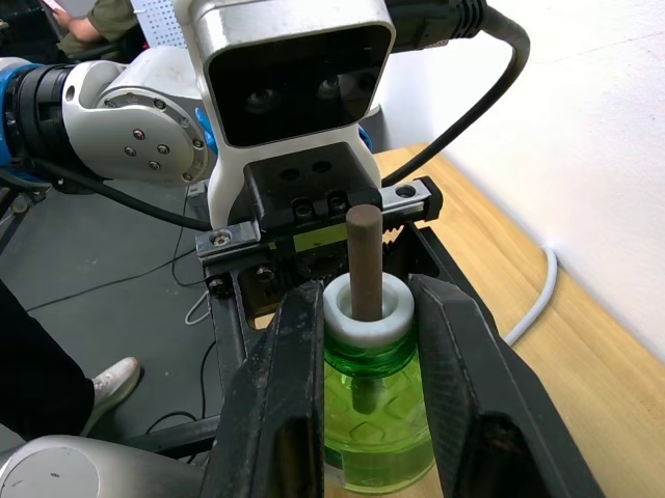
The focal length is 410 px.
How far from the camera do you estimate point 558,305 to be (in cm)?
32.6

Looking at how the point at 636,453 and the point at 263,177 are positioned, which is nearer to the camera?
the point at 263,177

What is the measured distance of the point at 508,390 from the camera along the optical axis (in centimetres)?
6.1

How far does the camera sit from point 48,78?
18.7 centimetres

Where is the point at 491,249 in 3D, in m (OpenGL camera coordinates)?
(0.154, 0.000, -0.391)

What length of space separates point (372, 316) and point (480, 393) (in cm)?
3.3

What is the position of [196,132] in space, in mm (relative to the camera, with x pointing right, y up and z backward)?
(-63, 54, -184)

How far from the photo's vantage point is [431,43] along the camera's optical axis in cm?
10.8

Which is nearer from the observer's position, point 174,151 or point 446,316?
point 446,316

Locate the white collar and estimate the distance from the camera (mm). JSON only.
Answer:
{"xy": [369, 333], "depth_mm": 86}

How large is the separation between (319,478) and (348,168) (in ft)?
0.283

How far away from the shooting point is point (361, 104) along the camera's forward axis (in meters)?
0.113

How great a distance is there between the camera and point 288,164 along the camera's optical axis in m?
0.123

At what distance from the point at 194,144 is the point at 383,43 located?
0.124m

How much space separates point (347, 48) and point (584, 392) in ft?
0.925

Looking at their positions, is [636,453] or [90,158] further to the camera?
[636,453]

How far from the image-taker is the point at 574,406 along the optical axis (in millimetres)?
263

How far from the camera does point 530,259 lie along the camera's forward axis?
0.372m
